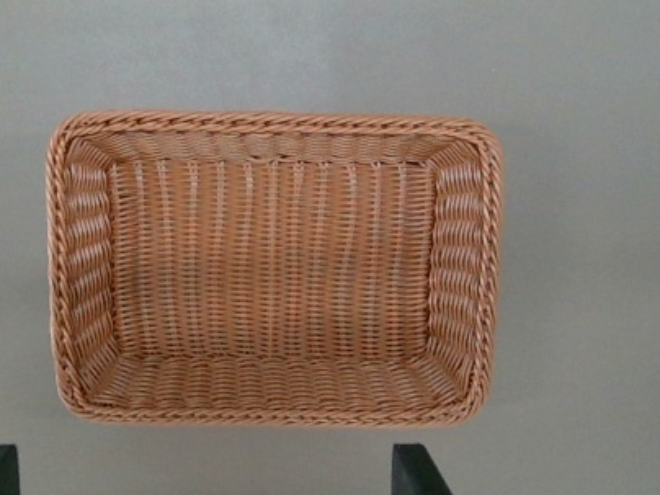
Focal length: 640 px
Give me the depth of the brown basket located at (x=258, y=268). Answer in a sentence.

Measured from the camera, the brown basket located at (x=258, y=268) is 54.3 cm away.

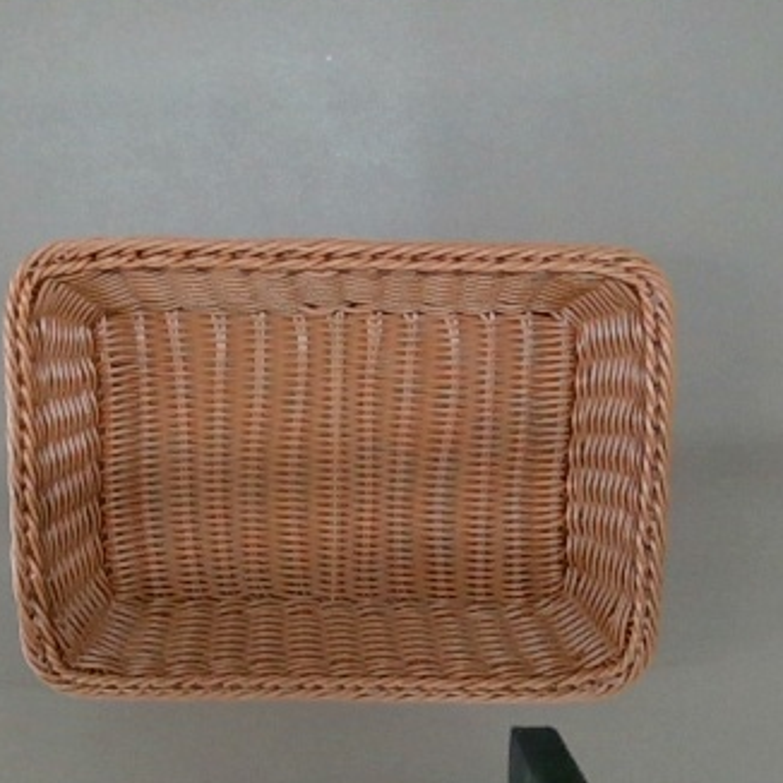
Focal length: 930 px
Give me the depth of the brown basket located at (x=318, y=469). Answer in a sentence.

Measured from the camera, the brown basket located at (x=318, y=469) is 54.4 cm away.

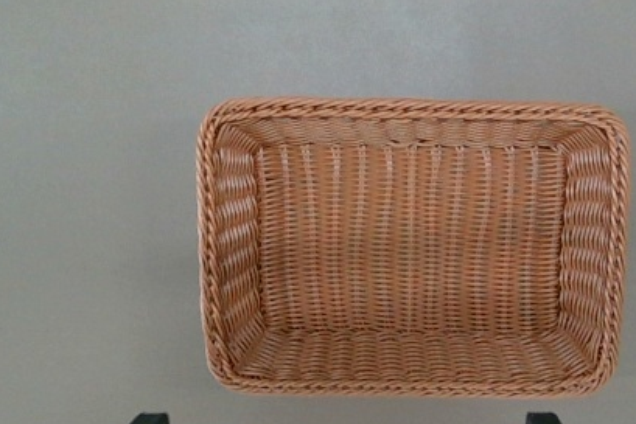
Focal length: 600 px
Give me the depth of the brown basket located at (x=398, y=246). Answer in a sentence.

Measured from the camera, the brown basket located at (x=398, y=246) is 54.4 cm away.

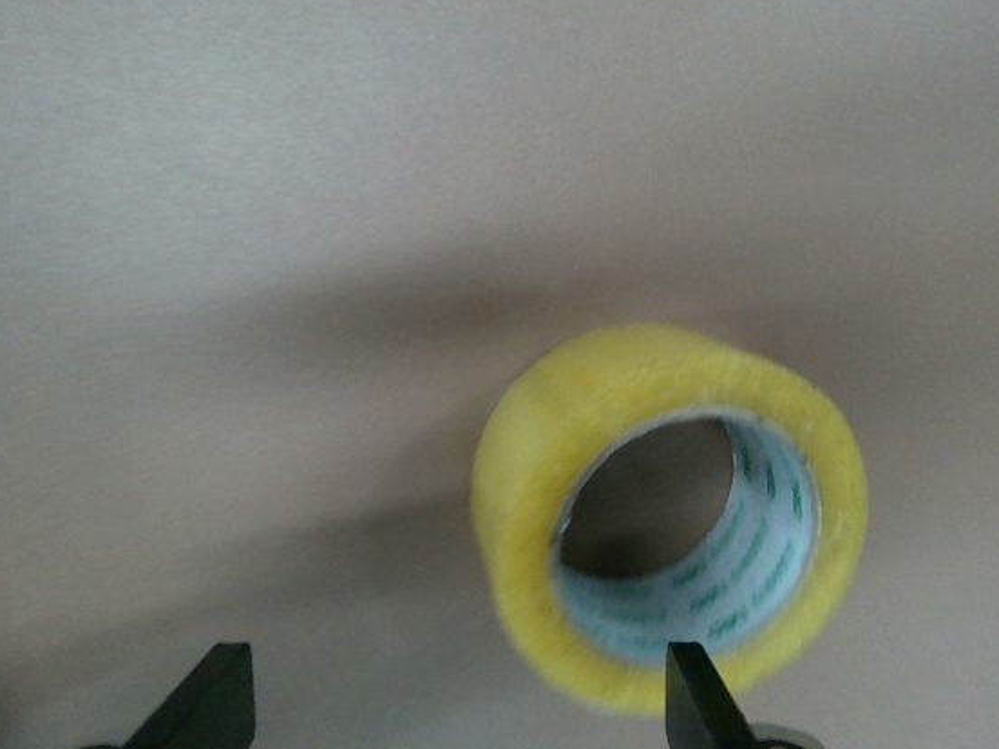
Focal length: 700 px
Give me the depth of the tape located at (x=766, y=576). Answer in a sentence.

Measured from the camera, the tape located at (x=766, y=576) is 21.4 cm away.

